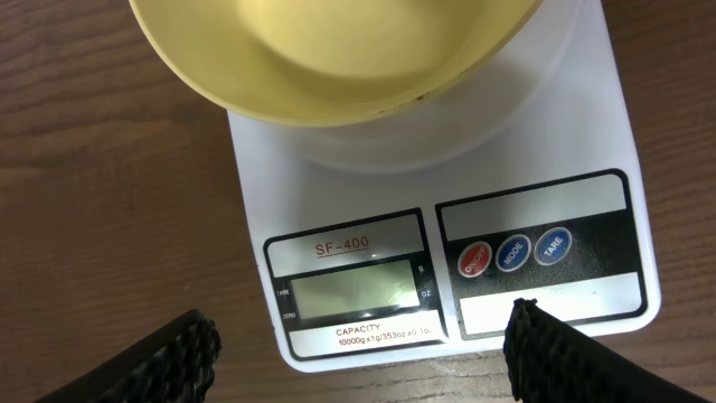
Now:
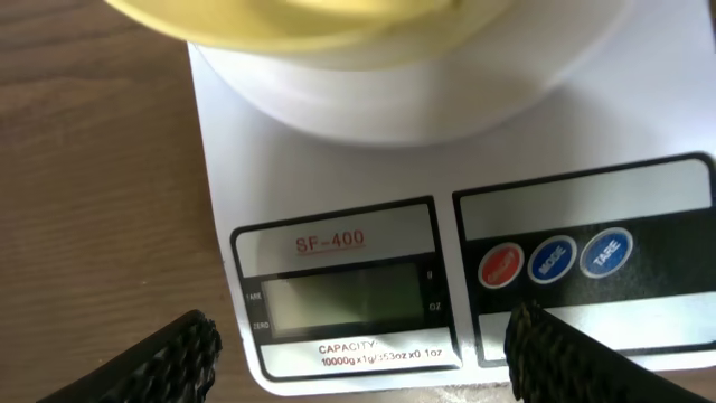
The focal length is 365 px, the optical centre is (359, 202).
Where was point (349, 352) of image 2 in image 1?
[360, 333]
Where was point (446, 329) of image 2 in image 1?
[436, 311]
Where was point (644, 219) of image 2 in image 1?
[579, 220]
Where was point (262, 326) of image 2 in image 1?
[290, 316]
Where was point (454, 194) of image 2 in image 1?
[437, 205]
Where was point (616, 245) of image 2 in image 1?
[560, 240]
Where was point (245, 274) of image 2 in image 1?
[276, 275]
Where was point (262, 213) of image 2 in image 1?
[288, 226]
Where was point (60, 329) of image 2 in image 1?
[116, 330]
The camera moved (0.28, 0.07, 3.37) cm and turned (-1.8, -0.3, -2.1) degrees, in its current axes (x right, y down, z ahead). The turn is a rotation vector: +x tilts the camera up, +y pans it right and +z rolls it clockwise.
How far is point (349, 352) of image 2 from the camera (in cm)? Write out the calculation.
Match in image 1: (360, 333)
Lens distortion: small
Corrected for the turn = (360, 333) rotated by (1.8, 0.3, 2.1) degrees = (357, 320)
Shift in y = 320 - 352 = -32 px
Pixels from centre = 320 - 202 = 118 px
Depth = (focal length × move down - pixels from centre × move ahead) / shift = (365 × 0.07 - 118 × 3.37) / (-32) = (25.55 - 397.66) / (-32) = -372.11 / (-32) = 11.6 cm
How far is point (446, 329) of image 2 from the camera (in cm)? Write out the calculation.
Match in image 1: (436, 311)
Lens distortion: small
Corrected for the turn = (436, 311) rotated by (1.8, 0.3, 2.1) degrees = (433, 301)
Shift in y = 301 - 329 = -28 px
Pixels from centre = 301 - 202 = 99 px
Depth = (focal length × move down - pixels from centre × move ahead) / shift = (365 × 0.07 - 99 × 3.37) / (-28) = (25.55 - 333.63) / (-28) = -308.08 / (-28) = 11.0 cm
